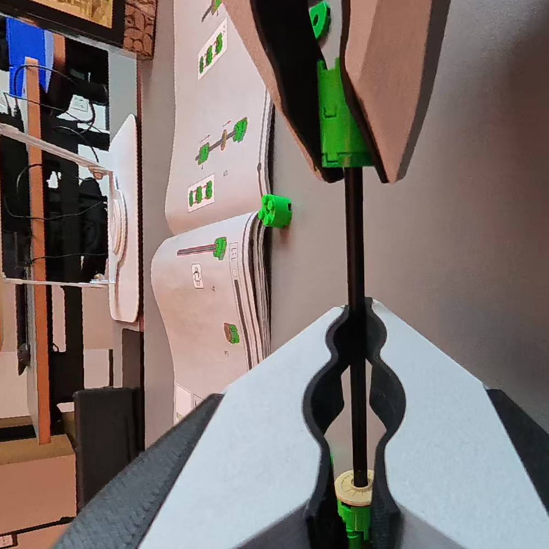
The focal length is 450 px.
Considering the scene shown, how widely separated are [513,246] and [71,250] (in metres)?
1.680

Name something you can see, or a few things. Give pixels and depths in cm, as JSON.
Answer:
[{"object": "thin black rod", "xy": [355, 240], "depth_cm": 12.1}, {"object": "tan disc", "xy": [353, 489], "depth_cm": 12.4}]

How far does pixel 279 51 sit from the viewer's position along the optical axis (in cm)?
11.2

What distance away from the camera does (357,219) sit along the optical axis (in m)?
0.120

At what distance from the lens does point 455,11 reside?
149mm

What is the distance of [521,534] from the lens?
0.055m

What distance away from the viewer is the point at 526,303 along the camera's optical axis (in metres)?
0.114

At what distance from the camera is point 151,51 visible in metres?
0.485

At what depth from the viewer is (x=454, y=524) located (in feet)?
0.191

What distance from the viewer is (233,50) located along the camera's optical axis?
12.32 inches

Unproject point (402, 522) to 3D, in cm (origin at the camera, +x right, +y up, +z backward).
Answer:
(2.0, -3.9, -6.1)

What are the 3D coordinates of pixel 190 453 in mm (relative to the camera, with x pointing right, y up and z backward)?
(-14, -33, -81)
